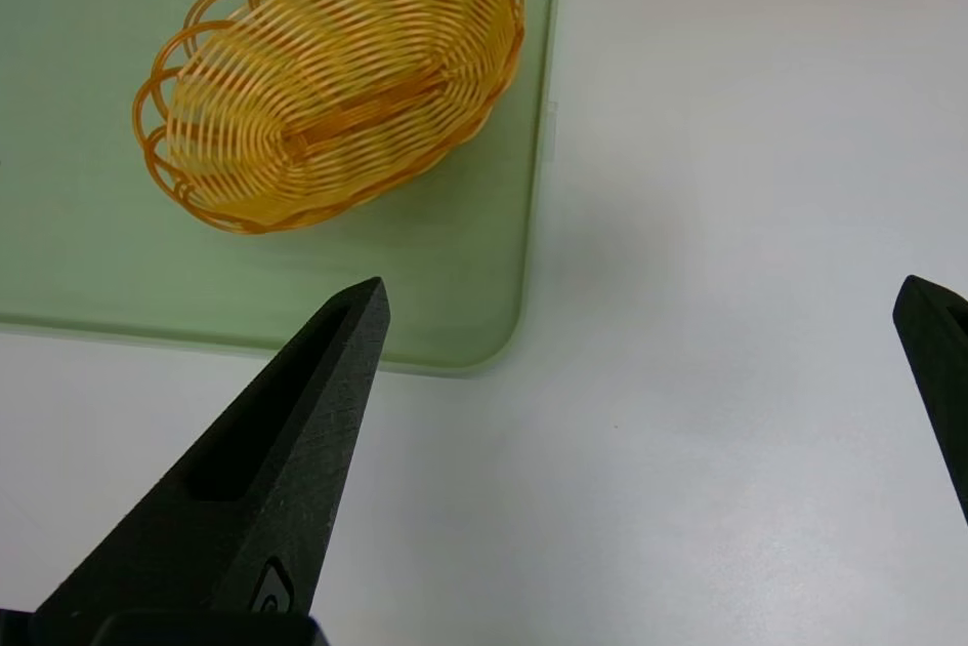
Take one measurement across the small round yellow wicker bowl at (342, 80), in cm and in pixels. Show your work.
Actual size ~ 16.3 cm
Opposite edges: (137, 93), (500, 93)
Apparent size = 500 - 137 = 363 px
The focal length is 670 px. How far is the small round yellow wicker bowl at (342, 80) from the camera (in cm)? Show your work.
Distance from the camera = focal length * actual size / apparent size = 670 * 16.3 / 363 = 30.1 cm
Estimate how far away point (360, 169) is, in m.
0.321
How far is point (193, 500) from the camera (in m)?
0.071
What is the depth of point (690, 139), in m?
0.330
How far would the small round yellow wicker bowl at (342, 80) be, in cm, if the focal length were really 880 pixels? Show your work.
Distance from the camera = focal length * actual size / apparent size = 880 * 16.3 / 363 = 39.5 cm
